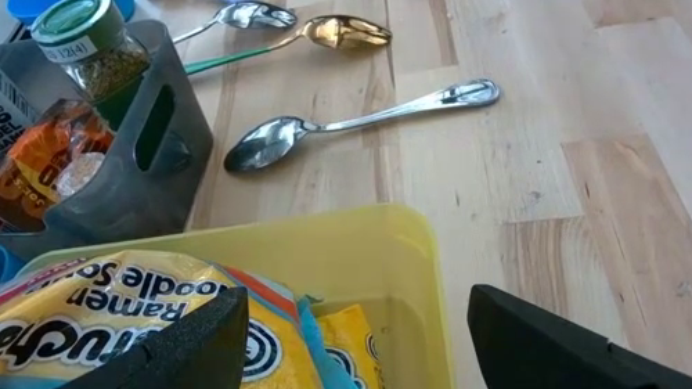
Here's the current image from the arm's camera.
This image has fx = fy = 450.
Q: Report the distance the yellow bin at (419, 249) lies ahead of the fingertips along the gripper's heading. Reply in plain English.
A: 2.7 inches.
Q: How far do the fingertips need to slide left or right to match up with the yellow bin at (419, 249)? Reply in plain English.
A: Estimate: 1.2 inches right.
